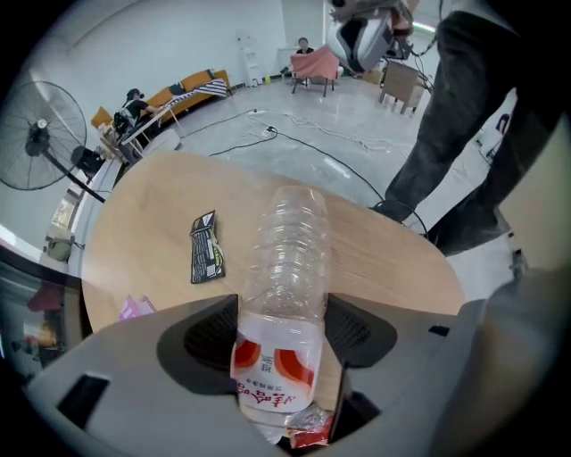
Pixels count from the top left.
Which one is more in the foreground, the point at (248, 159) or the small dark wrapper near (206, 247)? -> The small dark wrapper near (206, 247)
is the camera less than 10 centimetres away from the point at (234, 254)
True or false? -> False
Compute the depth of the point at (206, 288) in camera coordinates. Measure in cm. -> ~13.5 centimetres
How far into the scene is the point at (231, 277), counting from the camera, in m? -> ~0.140 metres
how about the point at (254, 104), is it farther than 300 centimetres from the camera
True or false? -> False
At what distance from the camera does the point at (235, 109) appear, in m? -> ~1.402 metres
